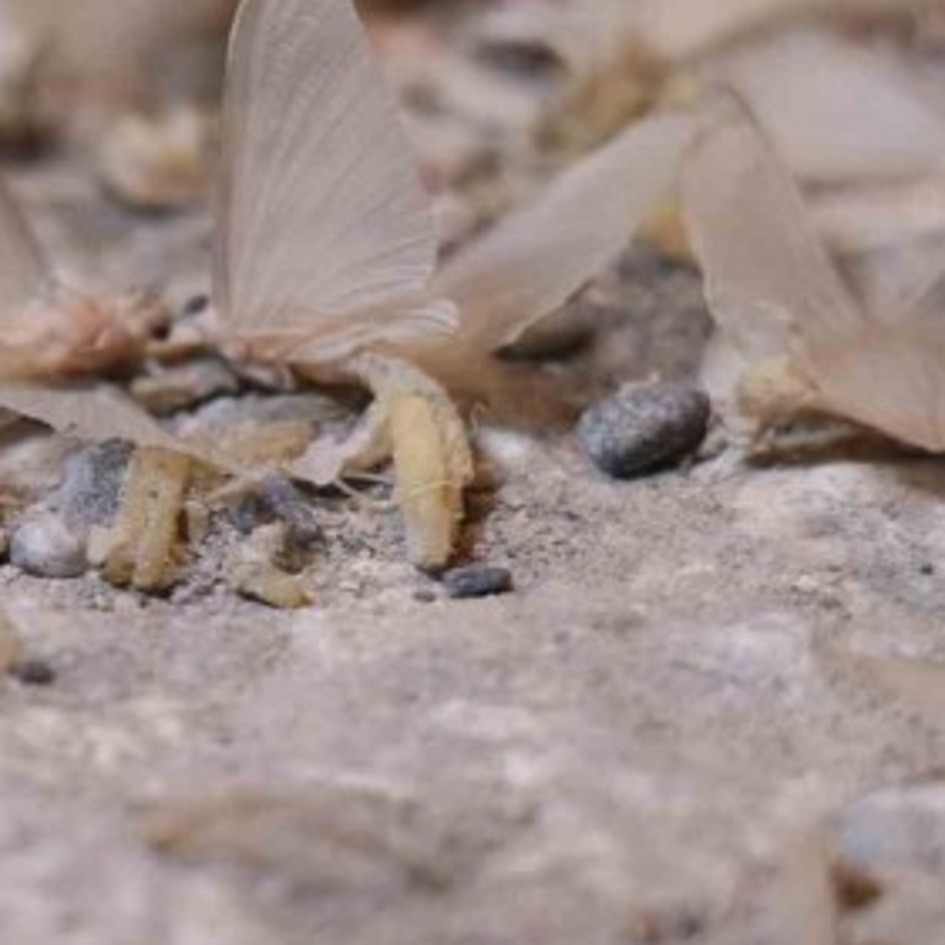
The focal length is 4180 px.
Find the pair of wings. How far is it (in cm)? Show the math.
Location: (371, 200)
Edges: (223, 132), (586, 280)
Apparent span = sqrt((586 - 223)^2 + (280 - 132)^2) = 392 px
Physical span ≈ 1.3 cm
Distance = focal length * physical span / apparent span = 4180 * 1.3 / 392 = 13.9 cm
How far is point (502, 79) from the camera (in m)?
0.164
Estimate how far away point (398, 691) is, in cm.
12.3
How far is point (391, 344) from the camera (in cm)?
13.5
